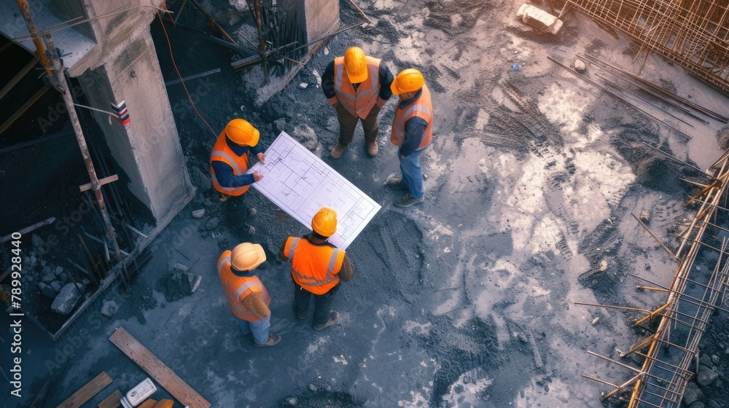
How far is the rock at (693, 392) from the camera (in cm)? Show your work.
Edges: (682, 401), (700, 390)
True size: about 28.8 cm
Apparent size = sqrt((700 - 682)^2 + (401 - 390)^2) = 21 px
Focal length: about 570 px
Depth = focal length * true size / apparent size = 570 * 28.8 / 21 = 781.7 cm
